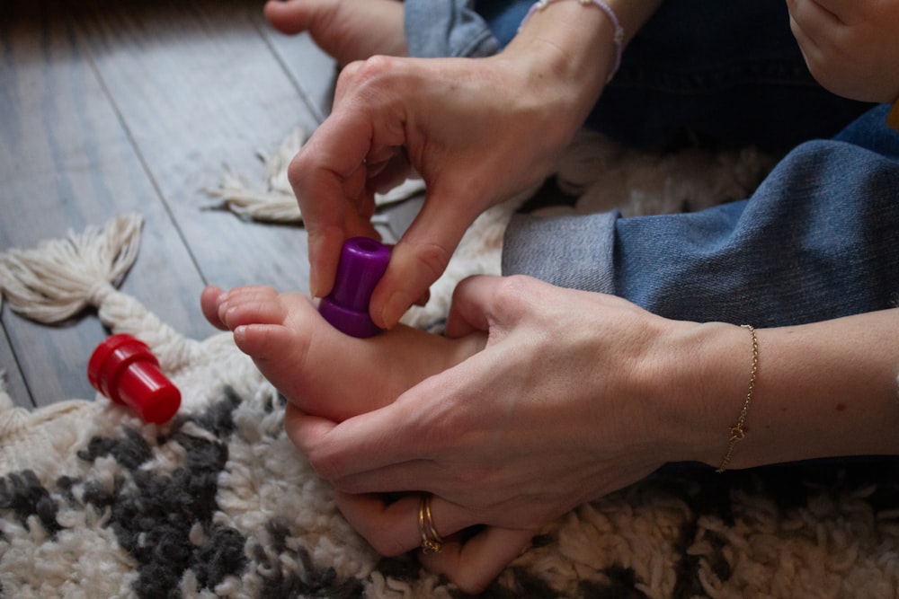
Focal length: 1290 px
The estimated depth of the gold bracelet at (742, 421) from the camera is 47.9 cm.
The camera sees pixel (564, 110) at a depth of 55.2 cm.
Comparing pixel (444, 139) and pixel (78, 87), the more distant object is pixel (78, 87).
